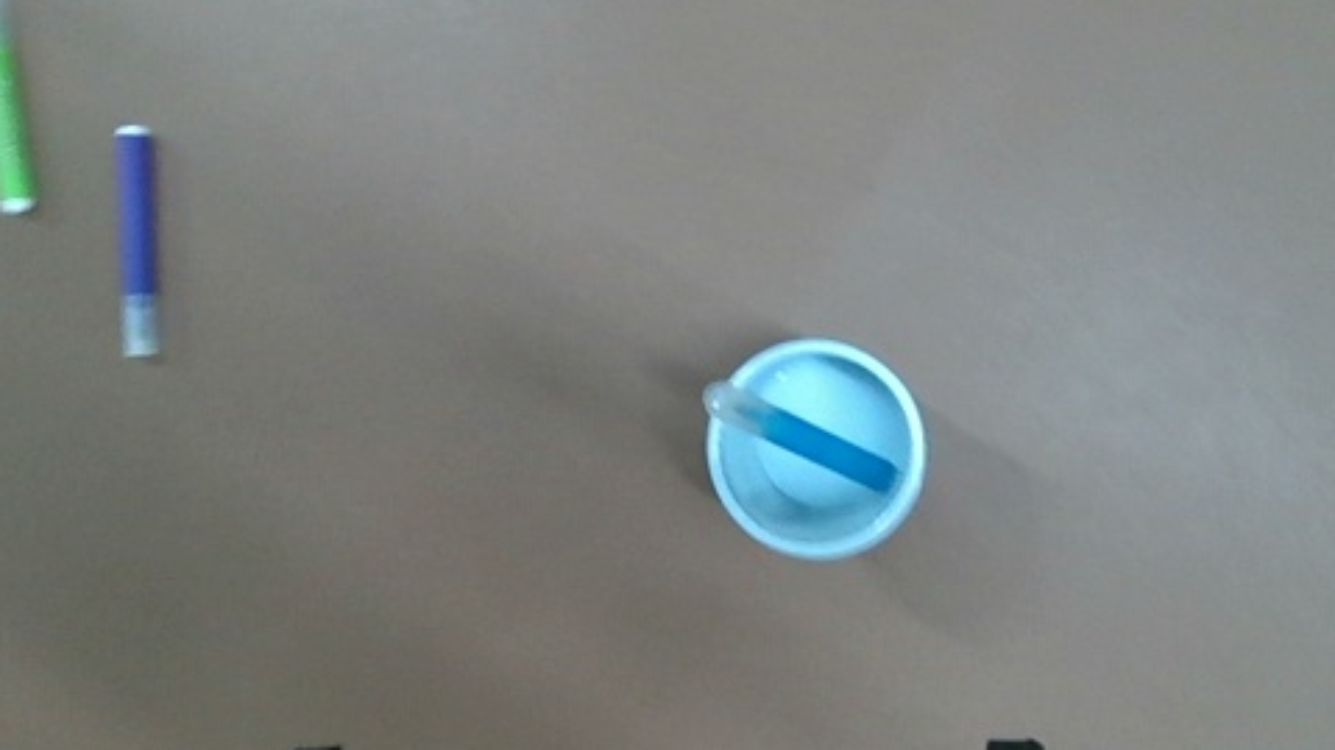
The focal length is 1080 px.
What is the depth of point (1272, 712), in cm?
50.2
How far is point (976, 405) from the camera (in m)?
0.529
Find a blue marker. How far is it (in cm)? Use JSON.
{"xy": [135, 151], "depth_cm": 61.0}
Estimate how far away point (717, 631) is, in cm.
55.3
